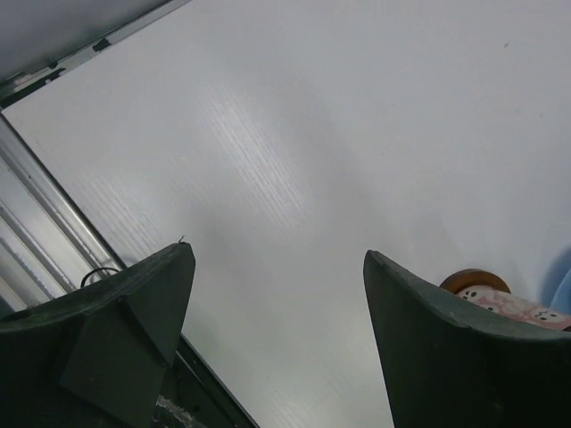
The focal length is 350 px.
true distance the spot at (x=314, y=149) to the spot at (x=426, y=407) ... 28cm.
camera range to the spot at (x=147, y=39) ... 30cm.
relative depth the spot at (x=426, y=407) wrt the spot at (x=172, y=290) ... -4cm.
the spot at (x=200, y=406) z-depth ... 33cm.
